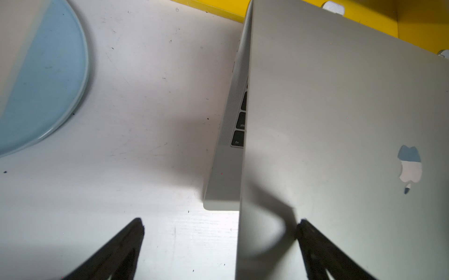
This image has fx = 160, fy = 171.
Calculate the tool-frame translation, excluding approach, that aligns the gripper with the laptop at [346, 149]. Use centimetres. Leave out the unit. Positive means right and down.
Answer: [8.9, -3.0]
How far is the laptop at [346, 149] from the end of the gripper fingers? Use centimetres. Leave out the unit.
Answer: 10.0
